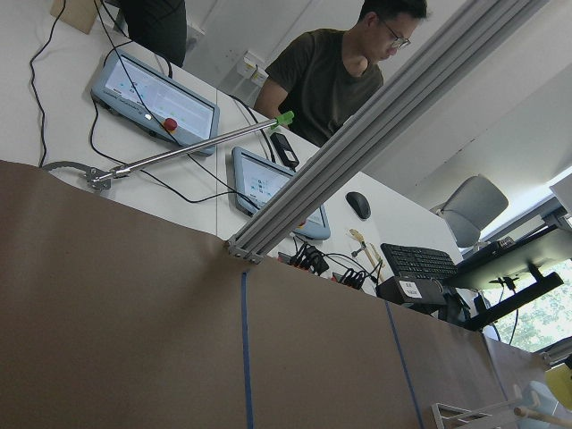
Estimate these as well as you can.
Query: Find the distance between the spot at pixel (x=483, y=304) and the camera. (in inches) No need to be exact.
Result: 59 inches.
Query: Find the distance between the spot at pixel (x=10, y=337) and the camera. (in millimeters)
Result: 448 millimeters.
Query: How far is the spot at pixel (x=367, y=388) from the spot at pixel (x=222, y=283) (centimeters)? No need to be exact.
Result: 33 centimeters.
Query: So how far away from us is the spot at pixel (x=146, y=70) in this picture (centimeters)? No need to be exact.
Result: 105 centimeters.
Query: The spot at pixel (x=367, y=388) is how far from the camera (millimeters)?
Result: 756 millimeters.
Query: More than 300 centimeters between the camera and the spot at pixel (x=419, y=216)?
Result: No.
